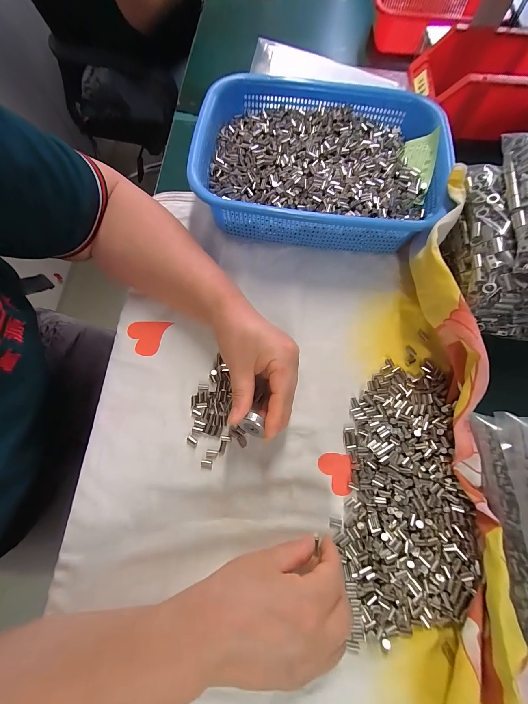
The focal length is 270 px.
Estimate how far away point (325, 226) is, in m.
0.303
